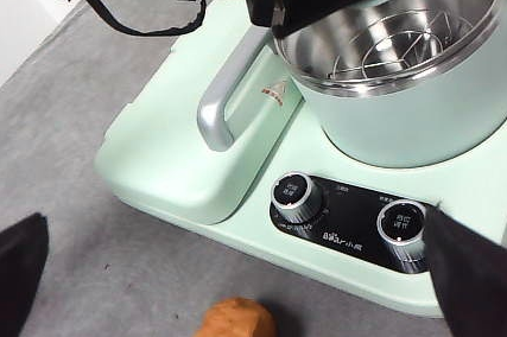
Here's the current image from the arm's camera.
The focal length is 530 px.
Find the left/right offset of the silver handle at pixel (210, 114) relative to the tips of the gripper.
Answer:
Left by 20 mm
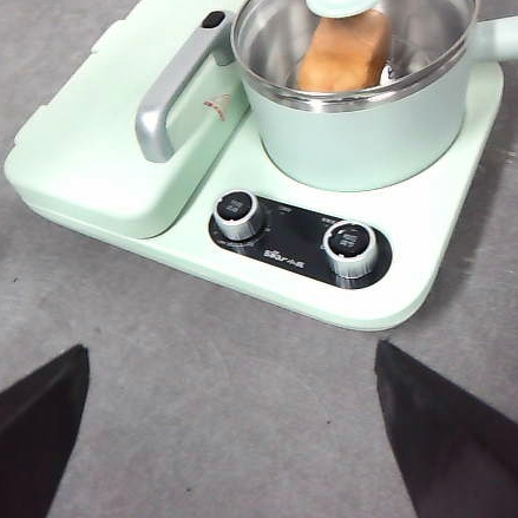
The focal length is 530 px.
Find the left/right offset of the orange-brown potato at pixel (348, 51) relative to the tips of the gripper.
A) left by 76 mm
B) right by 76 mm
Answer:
B)
